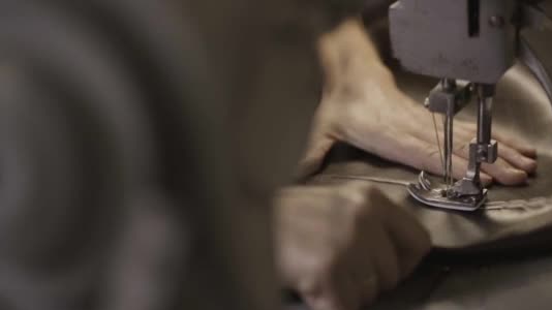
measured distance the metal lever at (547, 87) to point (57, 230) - 31 centimetres
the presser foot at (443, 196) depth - 60 centimetres
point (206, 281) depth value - 35 centimetres
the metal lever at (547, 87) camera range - 58 centimetres
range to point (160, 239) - 34 centimetres
